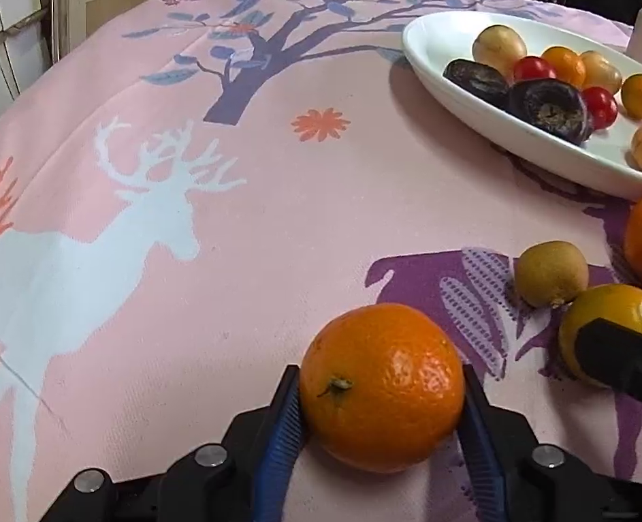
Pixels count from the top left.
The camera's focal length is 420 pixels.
Estimate the real-world distance between the spot at pixel column 114, row 497 and the spot at pixel column 280, row 319. Roughly is fine.
Measured point to point, the spot at pixel column 114, row 497 and the spot at pixel column 280, row 319 are 0.09 meters apart.
I'd like the distance from the camera to the spot at pixel column 114, row 497. Roughly is fine.
The range from the camera to the spot at pixel column 114, row 497 is 0.07 meters.
How much distance separates the camera from the spot at pixel column 69, row 210? Roughly is fine.
Along the camera's viewing axis, the spot at pixel column 69, row 210 is 0.18 meters out.
From the camera's viewpoint, is the spot at pixel column 499, row 279 closer in than the spot at pixel column 101, row 186?
Yep.
How far into the scene is the spot at pixel column 207, row 114, counting from the camera? Roughly is fine.
From the look of it, the spot at pixel column 207, row 114 is 0.24 meters from the camera.
The spot at pixel column 271, row 315 is how far from the camera? Roughly is fine.
In camera coordinates, the spot at pixel column 271, row 315 has a depth of 0.15 meters.
Estimate the camera's range to the spot at pixel column 280, row 319. Roughly is fine.
The spot at pixel column 280, row 319 has a depth from the camera of 0.15 meters.
